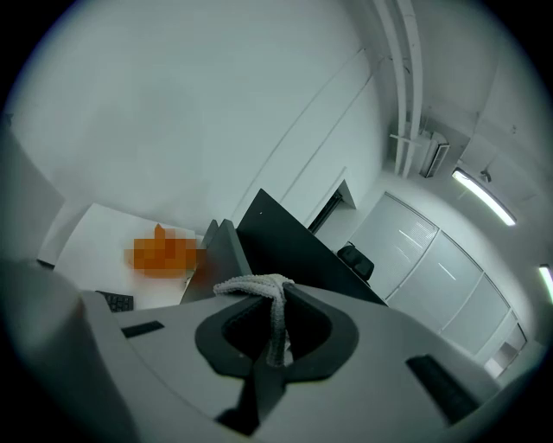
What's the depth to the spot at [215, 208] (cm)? 76.8 cm.
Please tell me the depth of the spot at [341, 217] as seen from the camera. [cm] 237.6 cm.
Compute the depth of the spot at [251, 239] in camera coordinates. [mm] 521 mm.
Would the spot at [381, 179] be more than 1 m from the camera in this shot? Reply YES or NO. YES.
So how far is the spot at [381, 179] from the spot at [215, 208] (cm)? 272.9 cm.
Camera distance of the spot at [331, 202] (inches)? 87.7 in.
